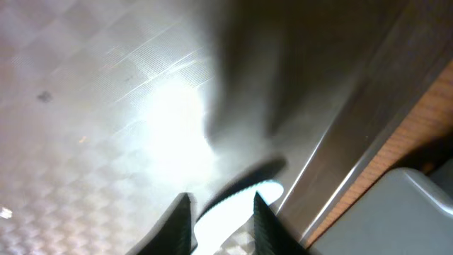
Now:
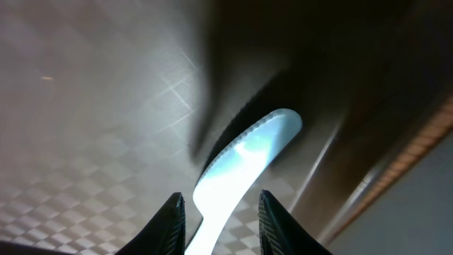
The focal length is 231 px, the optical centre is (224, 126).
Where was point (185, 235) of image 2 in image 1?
on the gripper
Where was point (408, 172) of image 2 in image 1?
[344, 216]
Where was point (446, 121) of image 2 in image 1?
[365, 185]
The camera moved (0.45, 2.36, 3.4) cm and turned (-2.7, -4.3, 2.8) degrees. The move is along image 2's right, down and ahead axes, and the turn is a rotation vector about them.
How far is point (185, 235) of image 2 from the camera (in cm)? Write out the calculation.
Match in image 1: it moves with the camera, so can't triangulate
Estimated depth ≈ 6.6 cm
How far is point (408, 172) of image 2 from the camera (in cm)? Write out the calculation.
Match in image 1: (344, 216)
Lens distortion: small
With the camera's turn undone = (344, 216) rotated by (2.7, 4.3, -2.8) degrees = (369, 201)
Parallax in x = 369 - 408 = -39 px
Pixels from centre = 369 - 224 = 145 px
Depth = (focal length · move right - pixels from centre · move ahead) / parallax = (231 · 0.45 - 145 · 3.4) / (-39) = (103.95 - 493) / (-39) = -389.05 / (-39) = 10.0 cm
